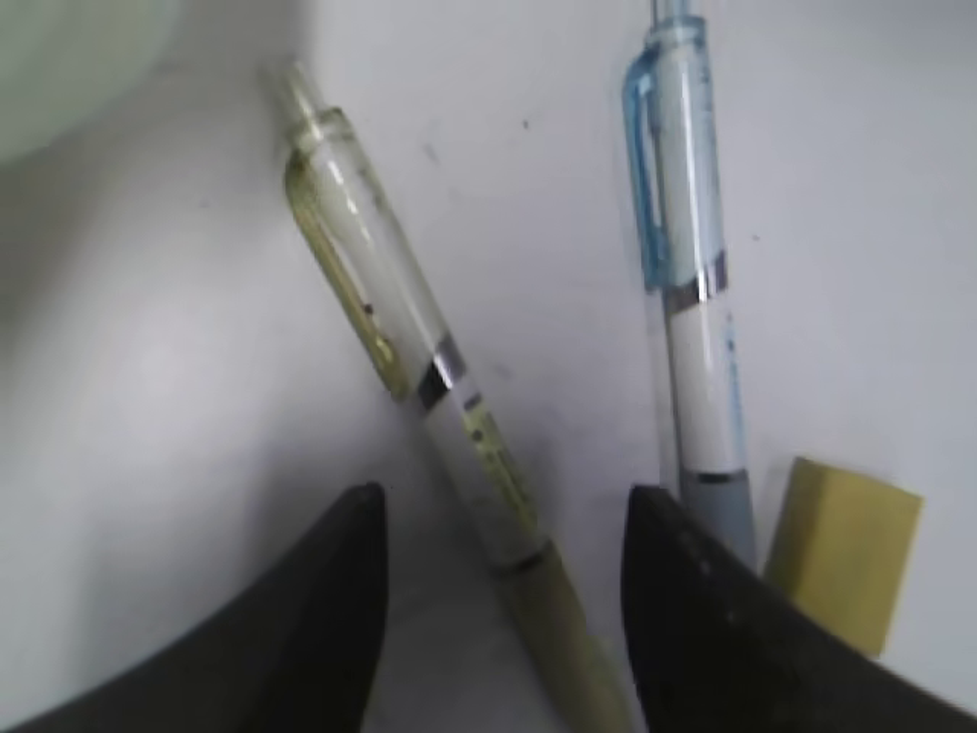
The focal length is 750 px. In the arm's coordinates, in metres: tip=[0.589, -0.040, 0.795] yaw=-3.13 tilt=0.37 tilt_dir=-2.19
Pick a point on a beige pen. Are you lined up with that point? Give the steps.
Beige pen: pixel (444, 414)
Going straight down, the gripper lands at: (480, 522)
Gap right in the image ≈ -0.007 m
Gap up in the image ≈ 0.020 m
Image right, in the arm's axes = (cos(yaw), sin(yaw)) = (cos(-3.13), sin(-3.13)) = (-1.000, -0.012)
Image up, in the arm's axes = (-sin(yaw), cos(yaw)) = (0.012, -1.000)
Move = gap right × image right + gap up × image up = -0.007 × (-1.000, -0.012) + 0.020 × (0.012, -1.000) = (0.007, -0.020) m
Target = tip + move = (0.589, -0.040) + (0.007, -0.020) = (0.596, -0.060) m
Length of the move = √(0.007² + (-0.020)²) = 0.021 m
Lined up (within 0.02 m)? 0.021 ≥ 0.02, so no
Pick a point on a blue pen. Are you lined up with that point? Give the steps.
Blue pen: pixel (690, 327)
Going straight down, the gripper lands at: (480, 522)
Gap right in the image ≈ 0.042 m
Gap up in the image ≈ 0.036 m
Image right, in the arm's axes = (cos(yaw), sin(yaw)) = (cos(-3.13), sin(-3.13)) = (-1.000, -0.012)
Image up, in the arm's axes = (-sin(yaw), cos(yaw)) = (0.012, -1.000)
Move = gap right × image right + gap up × image up = 0.042 × (-1.000, -0.012) + 0.036 × (0.012, -1.000) = (-0.042, -0.037) m
Target = tip + move = (0.589, -0.040) + (-0.042, -0.037) = (0.547, -0.077) m
Length of the move = √((-0.042)² + (-0.037)²) = 0.056 m
Lined up (within 0.02 m)? 0.056 ≥ 0.02, so no
